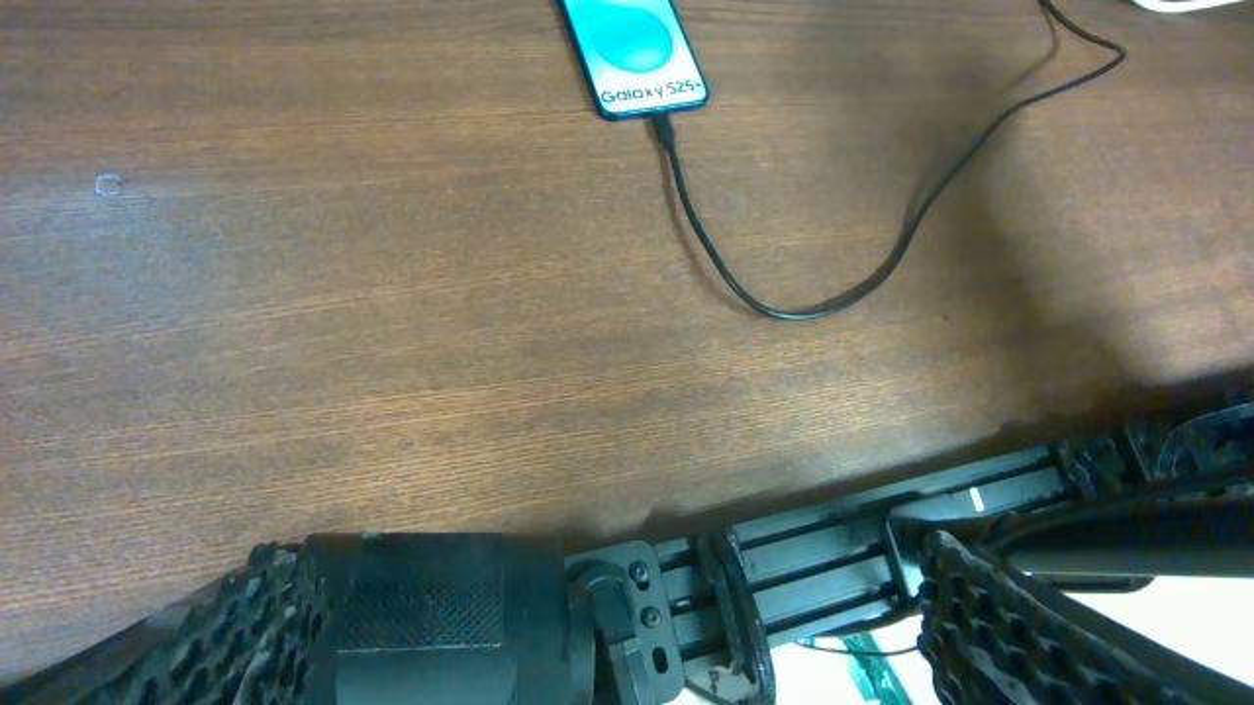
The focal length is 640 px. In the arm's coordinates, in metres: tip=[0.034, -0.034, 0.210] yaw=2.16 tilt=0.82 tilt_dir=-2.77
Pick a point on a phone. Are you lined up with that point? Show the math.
Phone: at (641, 71)
Where the gripper would land if lowered straight down: (516, 575)
Offset right in the image ≈ 0.056 m
Offset up in the image ≈ 0.303 m
Image right, in the arm's axes = (cos(yaw), sin(yaw)) = (cos(2.16), sin(2.16)) = (-0.556, 0.831)
Image up, in the arm's axes = (-sin(yaw), cos(yaw)) = (-0.831, -0.556)
Move = offset right × image right + offset up × image up = 0.056 × (-0.556, 0.831) + 0.303 × (-0.831, -0.556) = (-0.283, -0.122) m
Target = tip + move = (0.034, -0.034) + (-0.283, -0.122) = (-0.249, -0.156) m
Distance to move = √((-0.283)² + (-0.122)²) = 0.308 m
Lined up (within 0.02 m)? 0.308 ≥ 0.02, so no
